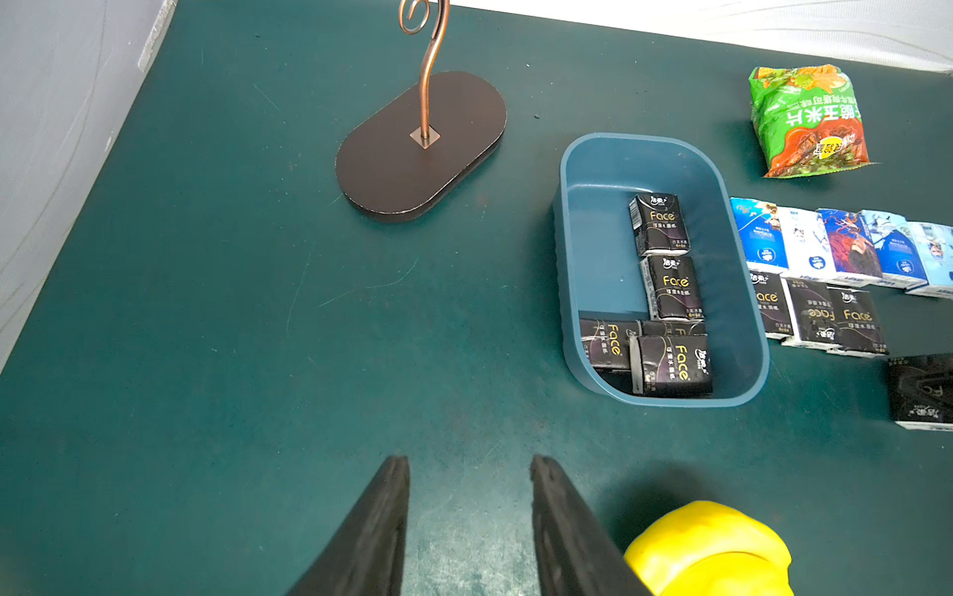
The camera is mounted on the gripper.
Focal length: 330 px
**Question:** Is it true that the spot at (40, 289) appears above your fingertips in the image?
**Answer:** yes

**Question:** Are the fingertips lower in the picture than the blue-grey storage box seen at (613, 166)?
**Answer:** yes

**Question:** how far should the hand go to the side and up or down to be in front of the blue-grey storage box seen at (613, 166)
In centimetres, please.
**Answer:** right 15.3 centimeters, up 3.7 centimeters

